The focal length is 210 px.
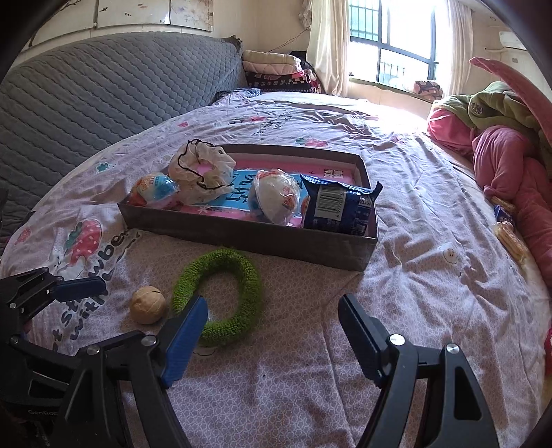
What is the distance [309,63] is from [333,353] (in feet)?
9.10

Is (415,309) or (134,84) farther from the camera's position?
(134,84)

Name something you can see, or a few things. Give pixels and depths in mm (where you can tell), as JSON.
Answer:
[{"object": "green fuzzy ring", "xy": [220, 296]}, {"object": "shallow grey box", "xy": [248, 237], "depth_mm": 186}, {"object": "tan walnut", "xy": [148, 304], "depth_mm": 138}, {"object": "white drawstring pouch", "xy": [202, 172], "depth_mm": 258}, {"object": "blue snack packet", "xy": [340, 208], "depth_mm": 157}, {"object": "grey quilted headboard", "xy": [103, 90]}]

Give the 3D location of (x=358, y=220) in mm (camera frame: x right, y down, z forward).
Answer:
(67, -17, 159)

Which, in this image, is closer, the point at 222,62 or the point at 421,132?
the point at 421,132

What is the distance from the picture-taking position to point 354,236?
0.517ft

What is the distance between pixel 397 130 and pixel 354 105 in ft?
1.90

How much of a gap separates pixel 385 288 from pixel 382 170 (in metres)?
0.27

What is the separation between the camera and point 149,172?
354 mm

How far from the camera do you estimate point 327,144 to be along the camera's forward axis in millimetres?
438

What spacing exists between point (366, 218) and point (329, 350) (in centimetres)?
10.4

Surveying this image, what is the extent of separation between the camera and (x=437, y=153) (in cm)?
43.6

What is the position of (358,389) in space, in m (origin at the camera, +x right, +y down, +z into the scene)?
(0.054, 0.095, 0.104)

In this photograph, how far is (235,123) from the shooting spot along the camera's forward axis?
571 mm

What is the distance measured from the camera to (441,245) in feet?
0.65

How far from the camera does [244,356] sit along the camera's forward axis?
0.13m

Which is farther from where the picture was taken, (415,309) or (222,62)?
(222,62)

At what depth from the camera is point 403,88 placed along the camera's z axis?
1985mm
